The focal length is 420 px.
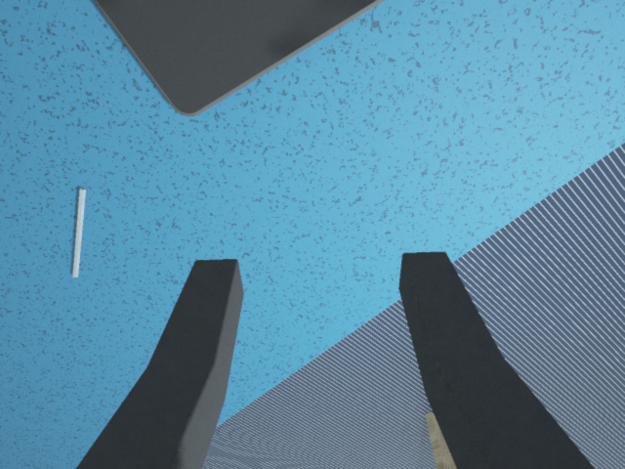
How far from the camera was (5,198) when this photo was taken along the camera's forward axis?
0.798 feet

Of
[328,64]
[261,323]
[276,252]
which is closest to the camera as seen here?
[328,64]

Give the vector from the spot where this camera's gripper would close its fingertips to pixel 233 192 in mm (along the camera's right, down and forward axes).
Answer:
(-46, -33, 139)

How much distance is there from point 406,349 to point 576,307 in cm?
60.3

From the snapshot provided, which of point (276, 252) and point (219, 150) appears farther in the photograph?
point (276, 252)

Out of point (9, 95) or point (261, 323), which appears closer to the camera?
point (9, 95)

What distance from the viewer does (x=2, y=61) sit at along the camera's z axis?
7.94 inches

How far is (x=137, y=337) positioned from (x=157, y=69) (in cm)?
19.4

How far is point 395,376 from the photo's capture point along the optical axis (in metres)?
1.684

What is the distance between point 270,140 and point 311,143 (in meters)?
0.021

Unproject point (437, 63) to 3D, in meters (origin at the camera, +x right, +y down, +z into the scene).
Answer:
(0.059, -0.080, 0.197)

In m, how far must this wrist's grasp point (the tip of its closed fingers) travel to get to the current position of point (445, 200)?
0.158

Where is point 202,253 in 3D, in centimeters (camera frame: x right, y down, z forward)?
(-6.8, 1.2, 26.1)

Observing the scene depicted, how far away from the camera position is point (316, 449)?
78.16 inches

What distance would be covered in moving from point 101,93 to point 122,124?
0.056ft

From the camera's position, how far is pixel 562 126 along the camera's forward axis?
21.1 cm

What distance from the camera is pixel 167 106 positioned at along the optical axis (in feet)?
0.694

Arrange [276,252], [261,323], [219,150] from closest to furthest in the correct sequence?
[219,150]
[276,252]
[261,323]

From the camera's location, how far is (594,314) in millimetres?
1473

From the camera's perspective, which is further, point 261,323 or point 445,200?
point 261,323

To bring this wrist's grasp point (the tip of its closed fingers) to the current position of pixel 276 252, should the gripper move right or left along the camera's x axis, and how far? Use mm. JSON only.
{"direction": "left", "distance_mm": 24}

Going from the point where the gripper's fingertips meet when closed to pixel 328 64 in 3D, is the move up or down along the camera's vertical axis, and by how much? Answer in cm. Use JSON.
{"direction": "up", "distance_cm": 8.9}

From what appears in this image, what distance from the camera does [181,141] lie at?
221 millimetres

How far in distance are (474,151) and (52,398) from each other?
1.208 feet

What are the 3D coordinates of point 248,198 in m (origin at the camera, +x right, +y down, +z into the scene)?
(-0.036, -0.020, 0.239)

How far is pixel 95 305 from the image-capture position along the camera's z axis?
28.7cm

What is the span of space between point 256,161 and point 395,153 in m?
0.074
